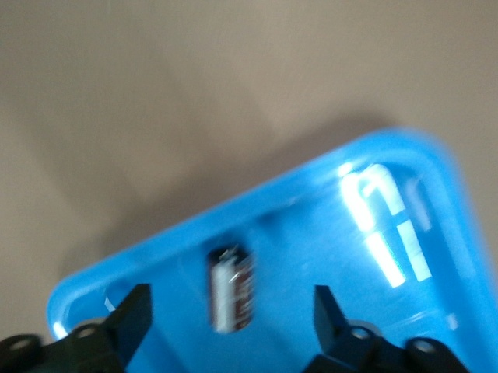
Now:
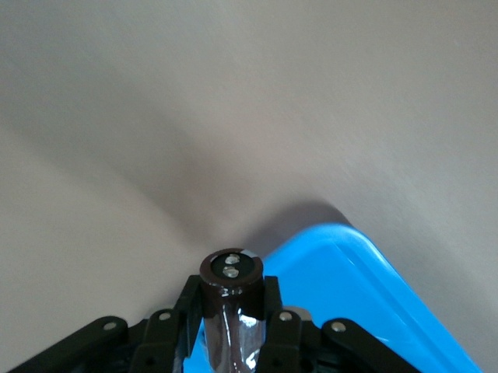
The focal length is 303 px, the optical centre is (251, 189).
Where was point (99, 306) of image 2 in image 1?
[64, 192]
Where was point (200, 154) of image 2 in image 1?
[254, 12]
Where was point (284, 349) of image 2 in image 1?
on the gripper
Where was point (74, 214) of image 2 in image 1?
[66, 55]
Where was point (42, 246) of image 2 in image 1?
[11, 90]
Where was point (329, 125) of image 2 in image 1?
[430, 16]
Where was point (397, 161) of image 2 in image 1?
out of view
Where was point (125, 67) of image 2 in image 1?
out of view
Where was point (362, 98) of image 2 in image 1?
out of view
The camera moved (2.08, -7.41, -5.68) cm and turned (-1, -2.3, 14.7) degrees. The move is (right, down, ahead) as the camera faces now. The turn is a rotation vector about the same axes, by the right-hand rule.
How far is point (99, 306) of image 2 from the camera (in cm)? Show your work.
Match in image 1: (64, 192)
Lens distortion: small
With the camera's turn undone = (64, 192) rotated by (1, 2.3, -14.7) degrees = (87, 231)
Parallax in y = 231 - 306 = -75 px
Pixels from centre = 231 - 189 = 42 px
Depth = (focal length * move down - pixels from centre * move ahead) / parallax = (303 * (-7.41) - 42 * (-5.68)) / (-75) = (-2245.23 - (-238.56)) / (-75) = -2006.67 / (-75) = 26.8 cm
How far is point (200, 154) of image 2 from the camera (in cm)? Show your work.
Match in image 1: (254, 12)
Lens distortion: small
With the camera's turn undone = (254, 12) rotated by (1, 2.3, -14.7) degrees = (220, 9)
Parallax in y = 9 - 154 = -145 px
Pixels from centre = 9 - 189 = -180 px
Depth = (focal length * move down - pixels from centre * move ahead) / parallax = (303 * (-7.41) - (-180) * (-5.68)) / (-145) = (-2245.23 - 1022.4) / (-145) = -3267.63 / (-145) = 22.5 cm
